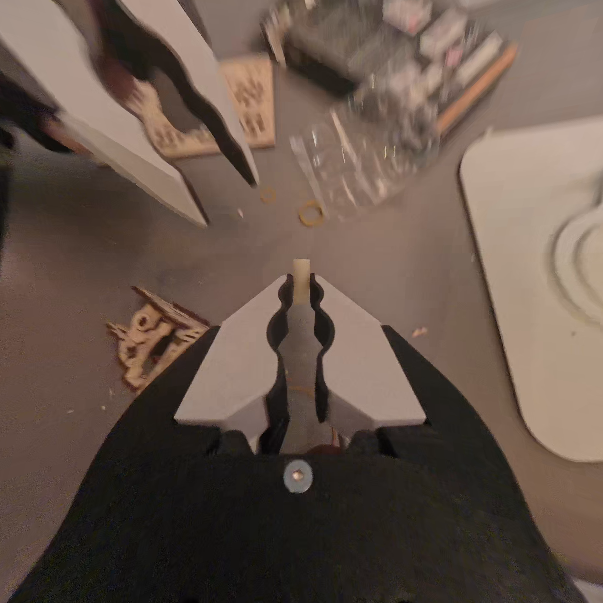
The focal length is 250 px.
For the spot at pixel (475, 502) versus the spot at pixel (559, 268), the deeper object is the spot at pixel (559, 268).
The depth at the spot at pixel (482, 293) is 179 mm.
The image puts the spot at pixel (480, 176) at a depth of 192 mm.
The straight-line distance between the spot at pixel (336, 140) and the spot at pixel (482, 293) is 165 mm.
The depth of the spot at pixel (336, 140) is 211 mm.
